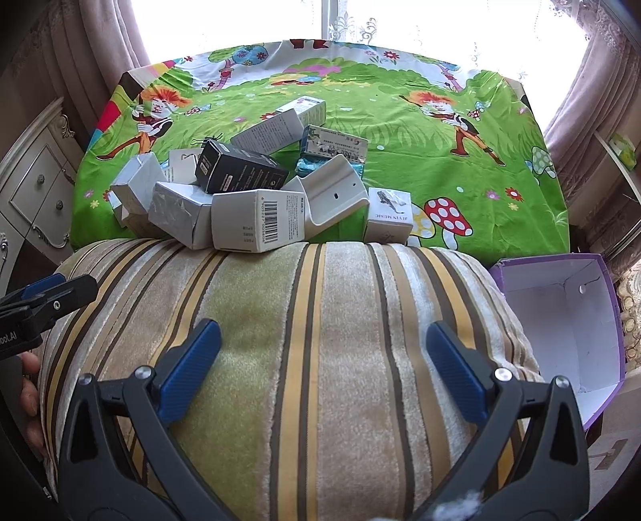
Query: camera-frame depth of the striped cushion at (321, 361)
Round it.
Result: I'd estimate 9cm.
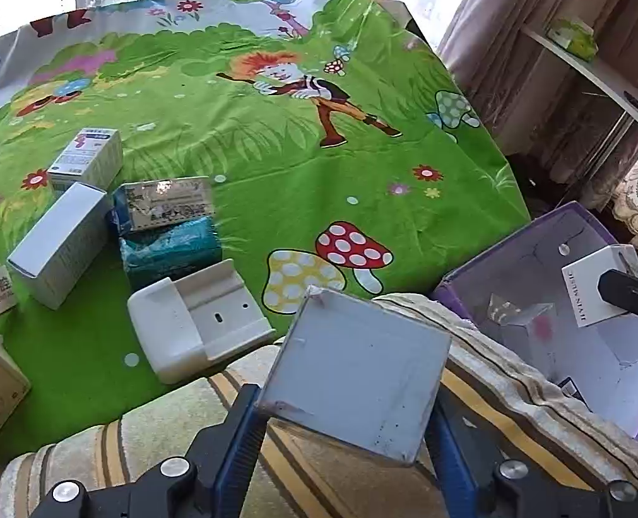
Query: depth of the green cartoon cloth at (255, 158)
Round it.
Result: I'd estimate 37cm.
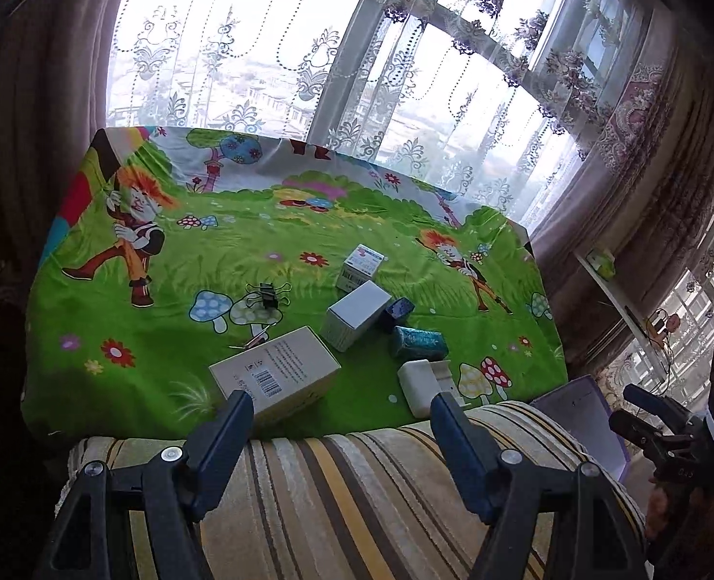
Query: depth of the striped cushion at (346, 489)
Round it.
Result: I'd estimate 15cm.
